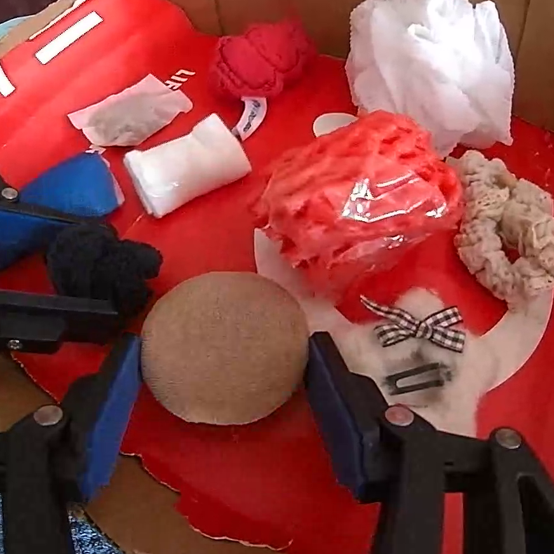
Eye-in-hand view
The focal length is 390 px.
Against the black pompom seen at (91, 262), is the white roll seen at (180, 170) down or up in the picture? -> up
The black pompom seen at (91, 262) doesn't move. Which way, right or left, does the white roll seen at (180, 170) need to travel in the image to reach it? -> left
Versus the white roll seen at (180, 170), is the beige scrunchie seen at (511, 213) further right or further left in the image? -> right
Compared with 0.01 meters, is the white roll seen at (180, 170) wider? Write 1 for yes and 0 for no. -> 1
